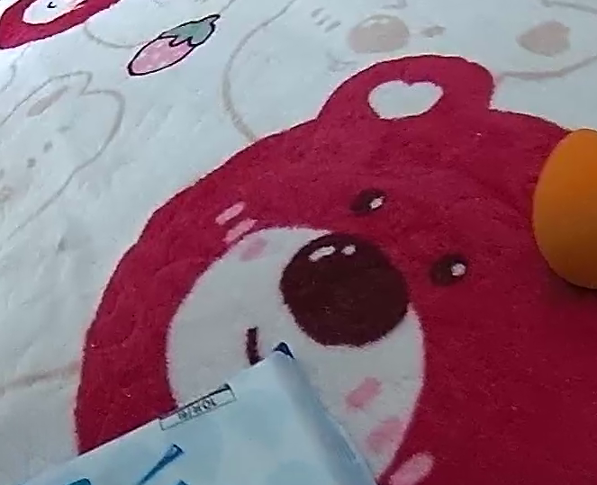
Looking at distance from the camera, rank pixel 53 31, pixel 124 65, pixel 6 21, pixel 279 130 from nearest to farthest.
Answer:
pixel 279 130 → pixel 124 65 → pixel 53 31 → pixel 6 21

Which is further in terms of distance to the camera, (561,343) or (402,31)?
(402,31)

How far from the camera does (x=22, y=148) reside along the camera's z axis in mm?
397

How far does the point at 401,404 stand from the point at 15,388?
0.14 m

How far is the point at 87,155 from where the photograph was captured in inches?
13.98

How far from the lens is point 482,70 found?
0.29 m

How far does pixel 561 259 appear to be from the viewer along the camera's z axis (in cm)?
18.0

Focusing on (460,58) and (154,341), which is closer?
(154,341)

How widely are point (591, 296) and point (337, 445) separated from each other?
85mm

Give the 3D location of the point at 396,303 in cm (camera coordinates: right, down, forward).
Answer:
(3.0, 1.8, 20.2)

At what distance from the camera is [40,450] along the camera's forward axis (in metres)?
0.20

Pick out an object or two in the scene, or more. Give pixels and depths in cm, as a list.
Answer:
- cream fleece blanket (10,258): 30.1 cm

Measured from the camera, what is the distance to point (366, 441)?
169mm

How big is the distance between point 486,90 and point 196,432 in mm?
194

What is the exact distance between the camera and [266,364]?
182 mm

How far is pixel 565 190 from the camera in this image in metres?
0.18

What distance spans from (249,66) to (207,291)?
181mm

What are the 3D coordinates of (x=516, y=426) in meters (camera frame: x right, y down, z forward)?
(0.055, 0.046, 0.158)
